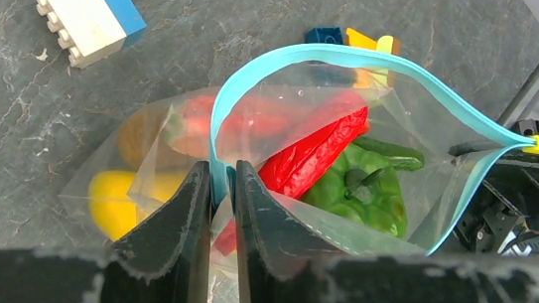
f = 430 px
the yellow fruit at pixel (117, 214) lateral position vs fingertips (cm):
7.3 left
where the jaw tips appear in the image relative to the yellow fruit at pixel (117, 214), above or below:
above
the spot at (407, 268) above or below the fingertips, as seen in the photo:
below
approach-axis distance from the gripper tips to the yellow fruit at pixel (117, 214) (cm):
5.4
